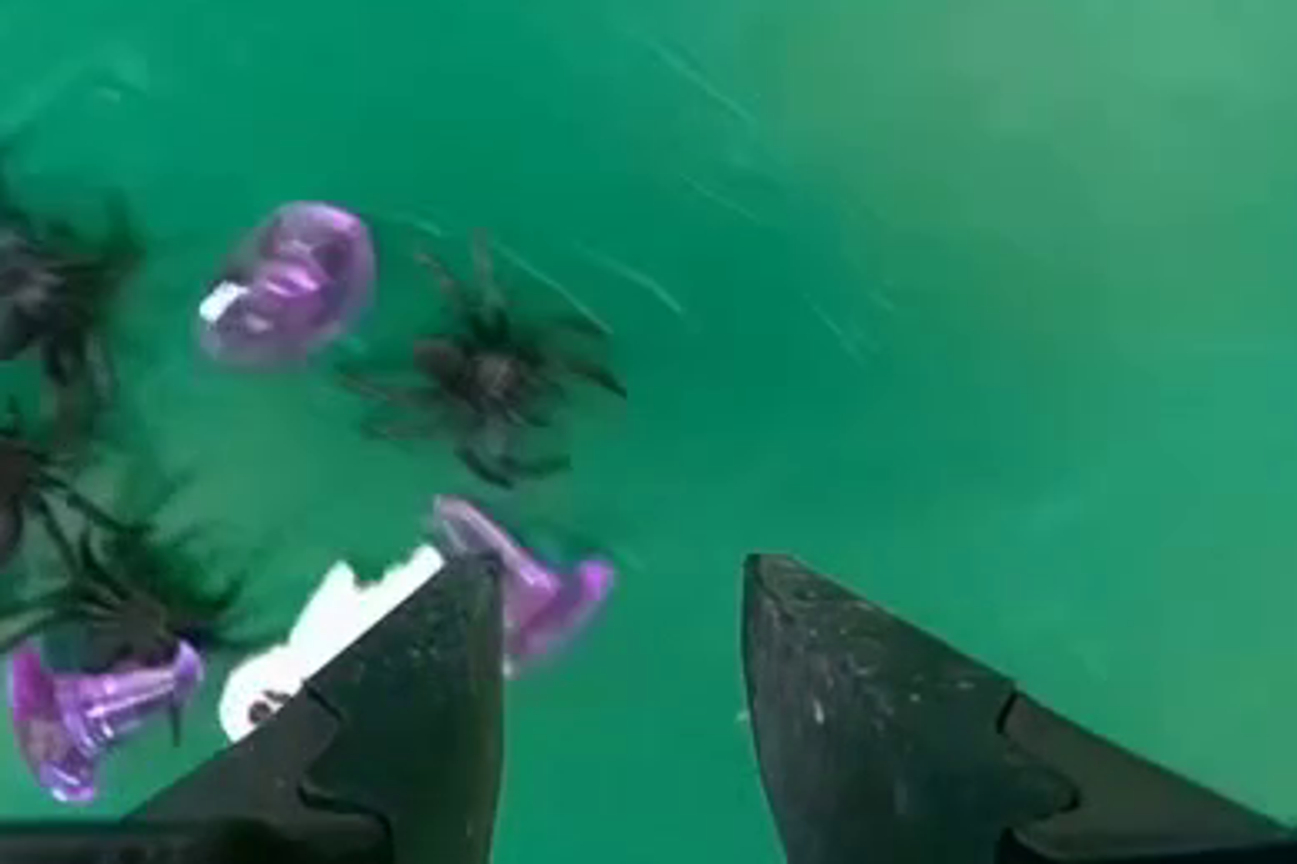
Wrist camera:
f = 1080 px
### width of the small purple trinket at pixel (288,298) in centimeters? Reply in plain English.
A gripper closing on the small purple trinket at pixel (288,298) needs an opening of about 1.6 centimetres.

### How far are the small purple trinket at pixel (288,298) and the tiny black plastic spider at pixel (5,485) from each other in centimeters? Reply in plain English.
The 3D distance between the small purple trinket at pixel (288,298) and the tiny black plastic spider at pixel (5,485) comes to 4.1 centimetres.

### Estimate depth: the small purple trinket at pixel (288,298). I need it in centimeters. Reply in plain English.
From the lens, the small purple trinket at pixel (288,298) is about 13.2 centimetres away.

